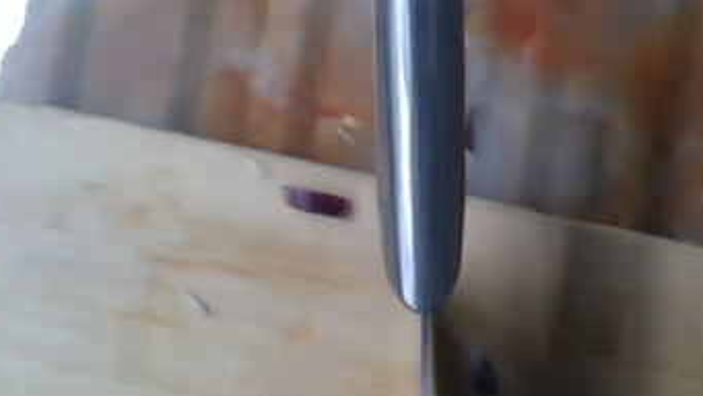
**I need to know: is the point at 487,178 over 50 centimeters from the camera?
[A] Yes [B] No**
B

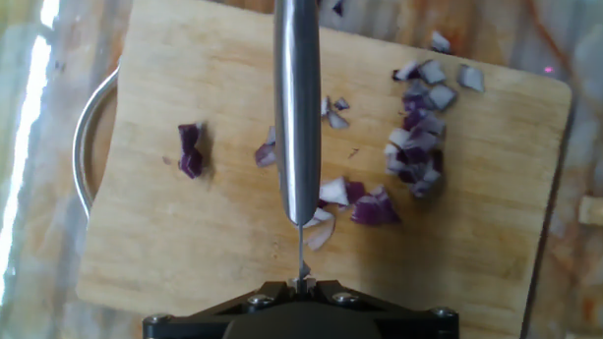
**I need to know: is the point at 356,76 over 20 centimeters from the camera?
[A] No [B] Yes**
B

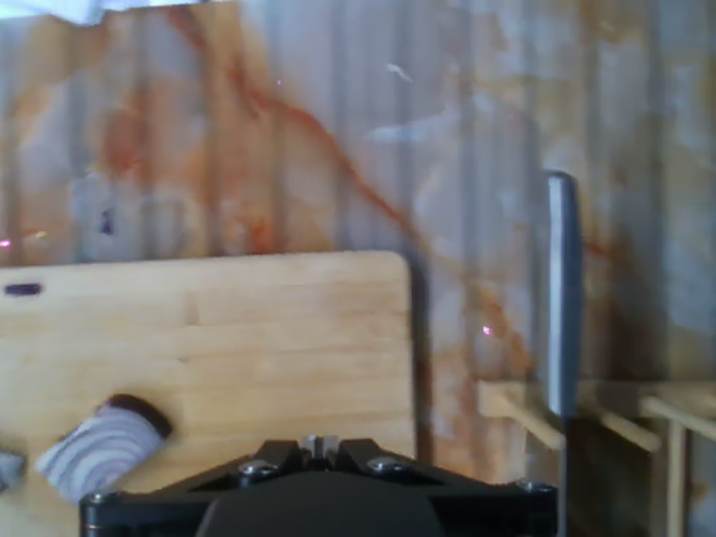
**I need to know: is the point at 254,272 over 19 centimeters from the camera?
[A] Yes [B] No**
A

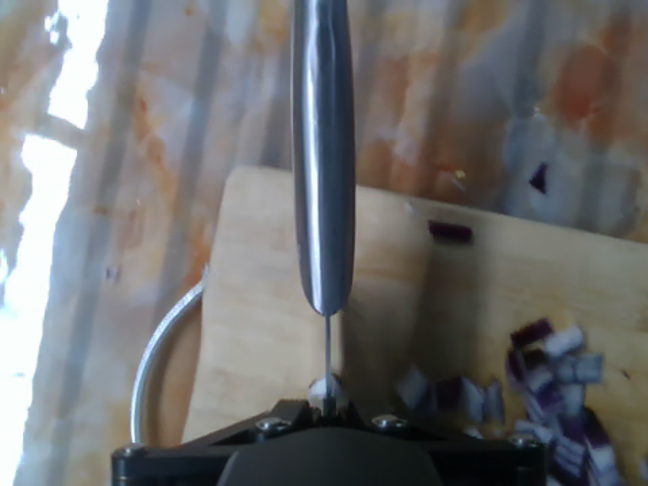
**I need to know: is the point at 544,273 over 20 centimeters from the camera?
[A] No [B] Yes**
B

